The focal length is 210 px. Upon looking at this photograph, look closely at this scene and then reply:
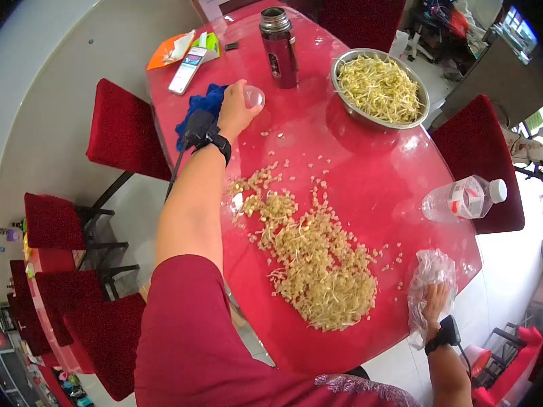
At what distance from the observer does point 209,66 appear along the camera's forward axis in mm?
522

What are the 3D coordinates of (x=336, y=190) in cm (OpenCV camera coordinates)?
(13.4, -2.8, 41.7)

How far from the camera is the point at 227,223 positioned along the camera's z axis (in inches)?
17.49

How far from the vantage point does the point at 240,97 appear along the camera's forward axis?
14.50 inches

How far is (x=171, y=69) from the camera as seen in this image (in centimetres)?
55.7

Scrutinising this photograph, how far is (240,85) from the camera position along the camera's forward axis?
0.372m

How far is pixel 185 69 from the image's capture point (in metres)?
0.495

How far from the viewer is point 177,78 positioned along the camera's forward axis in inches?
19.95

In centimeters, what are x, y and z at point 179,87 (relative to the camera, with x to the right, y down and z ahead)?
(-27.2, -35.0, 50.9)

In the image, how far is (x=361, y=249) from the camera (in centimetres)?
38.2

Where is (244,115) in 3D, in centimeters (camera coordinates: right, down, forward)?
(-5.1, -17.0, 37.4)

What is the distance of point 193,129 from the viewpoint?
0.265 meters
